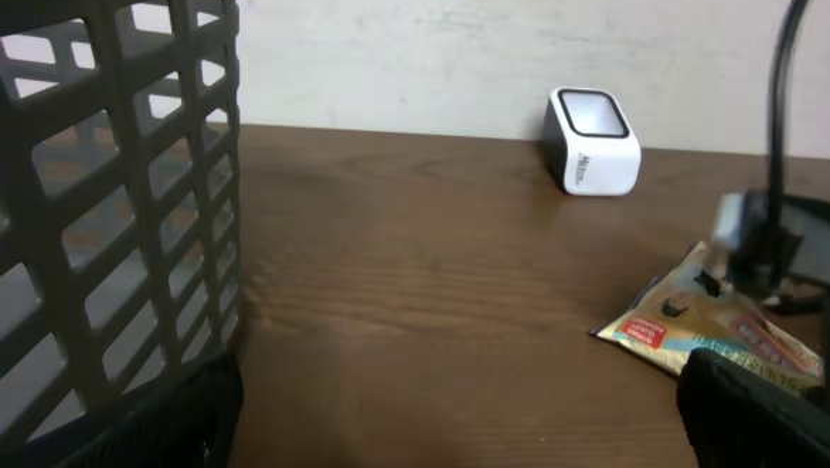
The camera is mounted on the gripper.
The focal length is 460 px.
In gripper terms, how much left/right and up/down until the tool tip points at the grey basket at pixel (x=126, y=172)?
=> 9.6 cm to the left, then 2.4 cm up
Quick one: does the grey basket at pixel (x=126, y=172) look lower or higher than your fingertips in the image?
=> higher
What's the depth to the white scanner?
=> 48.0 cm
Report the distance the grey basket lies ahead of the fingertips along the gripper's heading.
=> 5.5 cm
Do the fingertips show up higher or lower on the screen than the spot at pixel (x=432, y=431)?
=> higher
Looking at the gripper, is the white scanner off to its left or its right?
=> right
